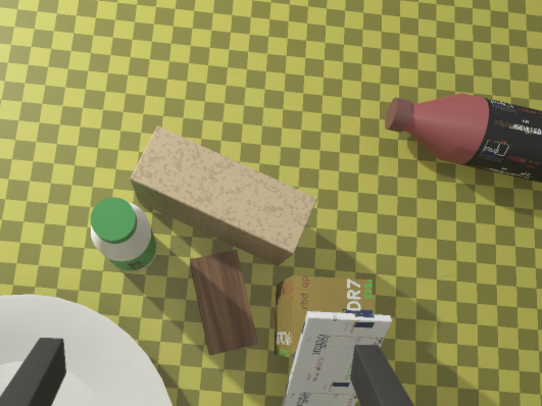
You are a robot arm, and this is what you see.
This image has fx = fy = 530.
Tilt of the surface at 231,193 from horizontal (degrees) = 0
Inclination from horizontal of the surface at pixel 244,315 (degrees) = 0
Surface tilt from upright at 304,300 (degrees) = 90
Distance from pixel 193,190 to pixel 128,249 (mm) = 72
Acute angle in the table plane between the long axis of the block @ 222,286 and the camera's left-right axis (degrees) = 76
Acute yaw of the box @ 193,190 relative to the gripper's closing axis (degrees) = 23
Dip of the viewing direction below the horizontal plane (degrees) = 74
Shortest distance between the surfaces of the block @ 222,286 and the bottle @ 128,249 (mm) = 32
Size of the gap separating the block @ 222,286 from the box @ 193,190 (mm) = 7
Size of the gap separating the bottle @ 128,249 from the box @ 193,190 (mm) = 19
